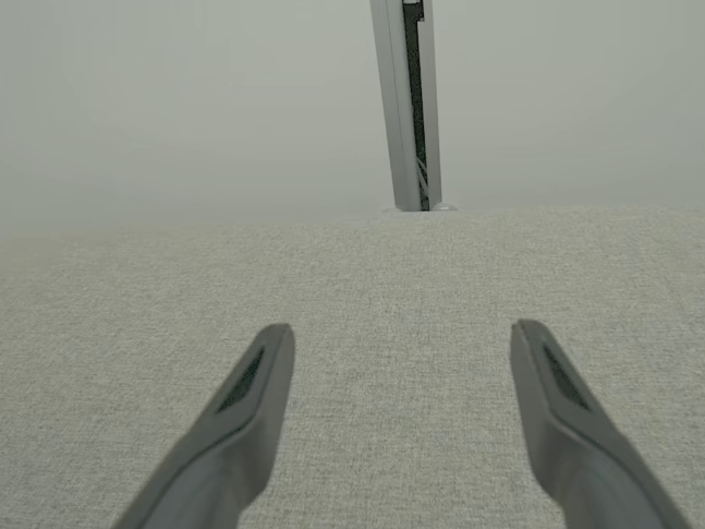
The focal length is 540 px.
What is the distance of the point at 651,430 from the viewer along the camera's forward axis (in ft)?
0.677

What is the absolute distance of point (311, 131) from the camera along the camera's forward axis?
2.324ft

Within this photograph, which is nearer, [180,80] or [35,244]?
[35,244]

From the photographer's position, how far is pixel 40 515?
0.215 metres

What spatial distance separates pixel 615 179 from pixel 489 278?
0.444 metres

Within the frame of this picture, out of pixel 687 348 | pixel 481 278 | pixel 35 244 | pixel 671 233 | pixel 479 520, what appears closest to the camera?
pixel 479 520

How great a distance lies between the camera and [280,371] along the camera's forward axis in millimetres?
96

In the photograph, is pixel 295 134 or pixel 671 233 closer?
pixel 671 233

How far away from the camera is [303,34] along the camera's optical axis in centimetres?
65.1

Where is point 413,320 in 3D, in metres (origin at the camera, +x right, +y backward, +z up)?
(0.033, -0.290, -0.030)

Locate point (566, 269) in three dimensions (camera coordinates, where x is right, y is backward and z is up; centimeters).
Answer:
(13.0, -32.0, -0.3)

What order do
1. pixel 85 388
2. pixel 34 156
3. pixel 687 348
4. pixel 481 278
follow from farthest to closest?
pixel 34 156, pixel 481 278, pixel 85 388, pixel 687 348

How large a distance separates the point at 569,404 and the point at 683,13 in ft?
2.137

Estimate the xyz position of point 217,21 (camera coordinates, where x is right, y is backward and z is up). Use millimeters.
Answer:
(-158, -659, 285)

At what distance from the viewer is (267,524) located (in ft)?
0.646

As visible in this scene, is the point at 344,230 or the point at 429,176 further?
the point at 429,176

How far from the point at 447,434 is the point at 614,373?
8.5 centimetres

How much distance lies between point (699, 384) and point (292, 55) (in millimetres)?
580

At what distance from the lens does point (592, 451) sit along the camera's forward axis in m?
0.073

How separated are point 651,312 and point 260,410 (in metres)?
0.254

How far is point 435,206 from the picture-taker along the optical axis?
2.437 ft

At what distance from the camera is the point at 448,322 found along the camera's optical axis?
0.933ft

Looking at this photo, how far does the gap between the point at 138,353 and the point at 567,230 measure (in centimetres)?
28.9
